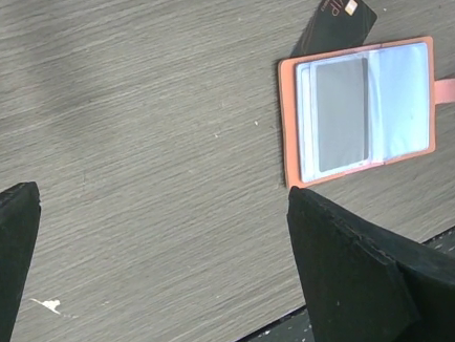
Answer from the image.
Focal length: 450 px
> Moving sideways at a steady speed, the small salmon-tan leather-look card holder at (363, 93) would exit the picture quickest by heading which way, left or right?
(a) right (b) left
a
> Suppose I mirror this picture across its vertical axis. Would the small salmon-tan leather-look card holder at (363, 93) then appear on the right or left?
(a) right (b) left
b
